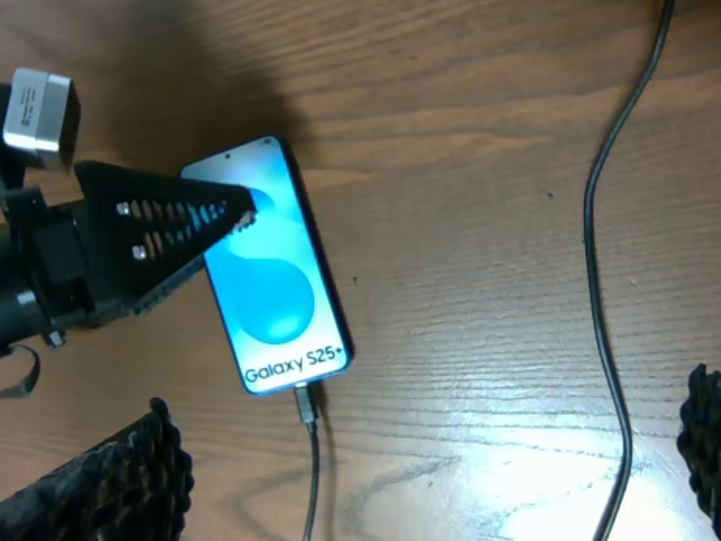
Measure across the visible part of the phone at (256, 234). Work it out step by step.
True span ~ 15.5 cm
Edges: (231, 150), (302, 383)
Span in pixels = sqrt((302 - 231)**2 + (383 - 150)**2) = 244 px
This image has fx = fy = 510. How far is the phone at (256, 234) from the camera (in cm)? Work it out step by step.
Depth = focal length * true span / span in pixels = 510 * 15.5 / 244 = 32.4 cm
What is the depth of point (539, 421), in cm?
28.9
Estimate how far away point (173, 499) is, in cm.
9.5
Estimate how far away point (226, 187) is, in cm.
25.5
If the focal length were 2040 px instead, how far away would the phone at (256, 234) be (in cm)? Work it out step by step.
Depth = focal length * true span / span in pixels = 2040 * 15.5 / 244 = 129.6 cm
